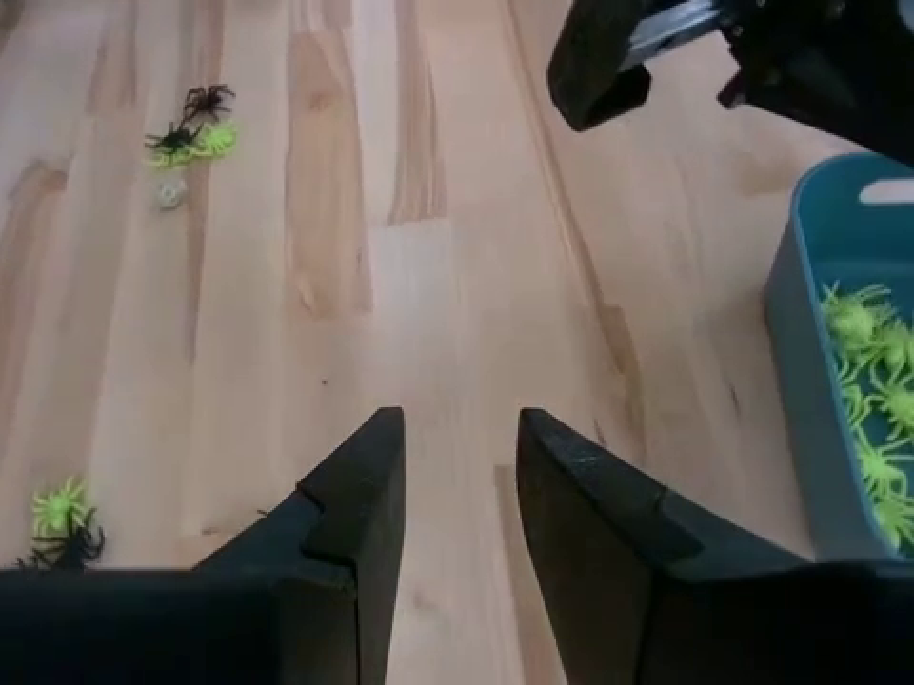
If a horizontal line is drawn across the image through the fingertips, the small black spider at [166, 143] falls above it.
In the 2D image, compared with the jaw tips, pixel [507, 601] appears lower.
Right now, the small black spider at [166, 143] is 33 cm from the gripper tips.
